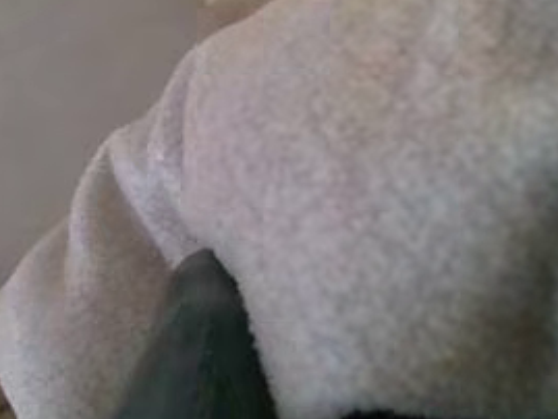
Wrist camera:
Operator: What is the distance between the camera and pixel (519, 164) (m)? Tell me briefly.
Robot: Relative to the camera, pixel (519, 164) sits at a depth of 0.057m.
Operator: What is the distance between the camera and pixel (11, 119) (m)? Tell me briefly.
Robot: Relative to the camera, pixel (11, 119) sits at a depth of 0.789m.
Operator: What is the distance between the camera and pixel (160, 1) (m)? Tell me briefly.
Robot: Relative to the camera, pixel (160, 1) sits at a depth of 0.821m.
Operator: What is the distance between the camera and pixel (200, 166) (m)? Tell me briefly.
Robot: Relative to the camera, pixel (200, 166) sits at a depth of 0.082m.
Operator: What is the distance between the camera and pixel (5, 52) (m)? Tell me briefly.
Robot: Relative to the camera, pixel (5, 52) sits at a depth of 0.780m.
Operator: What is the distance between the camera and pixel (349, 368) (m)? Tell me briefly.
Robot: Relative to the camera, pixel (349, 368) sits at a depth of 0.061m.
